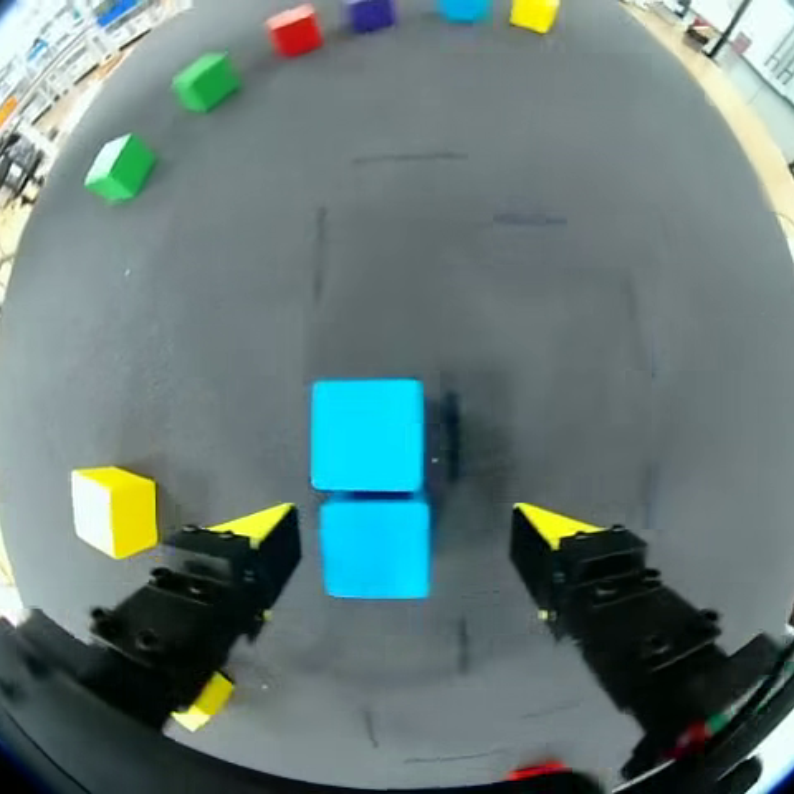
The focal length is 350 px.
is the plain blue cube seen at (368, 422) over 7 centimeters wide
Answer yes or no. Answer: no
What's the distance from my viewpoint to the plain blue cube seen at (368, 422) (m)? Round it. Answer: approximately 0.09 meters
